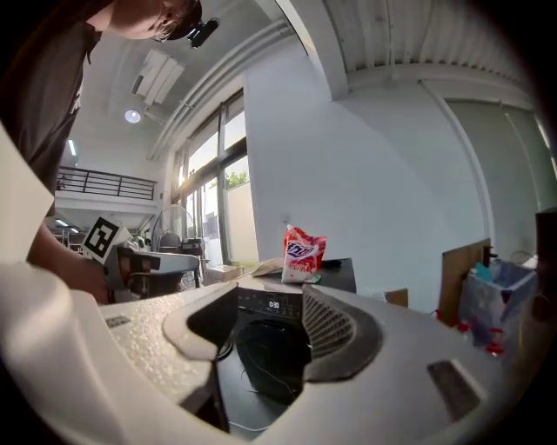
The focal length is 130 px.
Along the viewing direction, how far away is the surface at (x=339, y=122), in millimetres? The distance from the camera to the surface at (x=339, y=122) is 1029mm.
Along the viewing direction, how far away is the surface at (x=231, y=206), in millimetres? The distance from the camera to the surface at (x=231, y=206) is 2177mm.
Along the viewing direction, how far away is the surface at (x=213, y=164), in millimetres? The distance from the camera to the surface at (x=213, y=164) is 2352mm.
